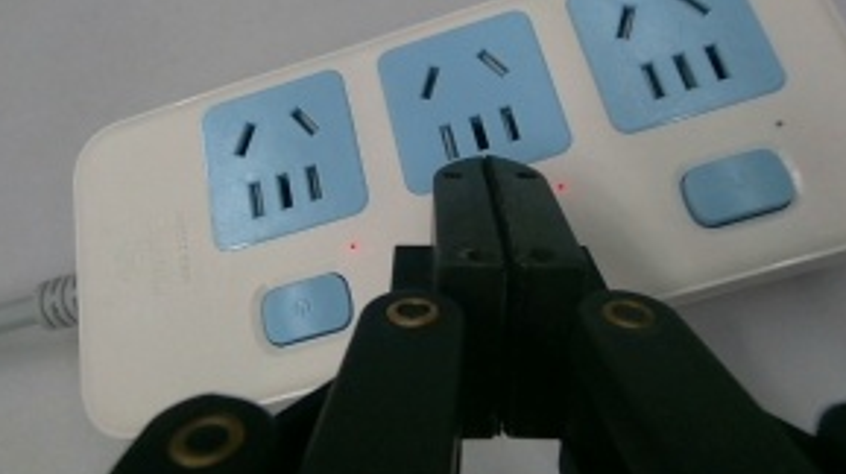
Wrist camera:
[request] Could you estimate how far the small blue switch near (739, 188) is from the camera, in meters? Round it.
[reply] 0.12
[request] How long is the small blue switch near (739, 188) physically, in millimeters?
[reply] 19
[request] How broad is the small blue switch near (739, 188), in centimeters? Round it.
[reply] 1
